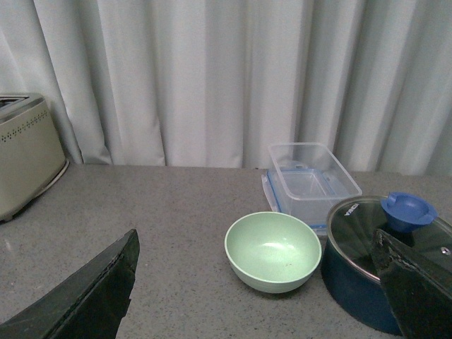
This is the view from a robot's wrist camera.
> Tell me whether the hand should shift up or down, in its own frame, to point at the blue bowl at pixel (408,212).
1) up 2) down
2) down
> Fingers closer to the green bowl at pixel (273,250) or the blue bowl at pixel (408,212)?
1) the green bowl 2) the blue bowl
2) the blue bowl
